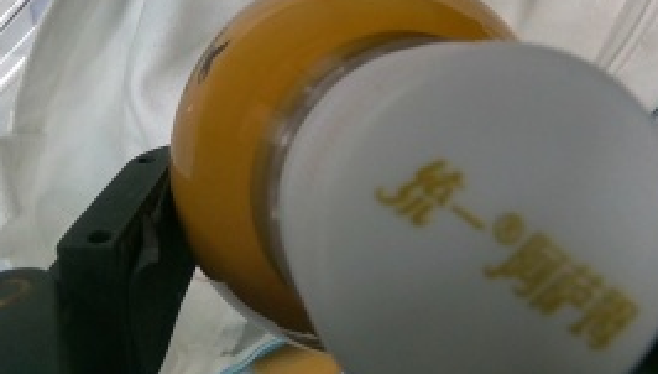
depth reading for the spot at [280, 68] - 7.2 cm
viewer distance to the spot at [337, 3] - 7.4 cm
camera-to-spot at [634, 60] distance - 21.6 cm
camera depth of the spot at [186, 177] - 7.9 cm
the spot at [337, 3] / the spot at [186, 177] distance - 3.3 cm
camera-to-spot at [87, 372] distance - 7.3 cm
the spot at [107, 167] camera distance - 22.8 cm
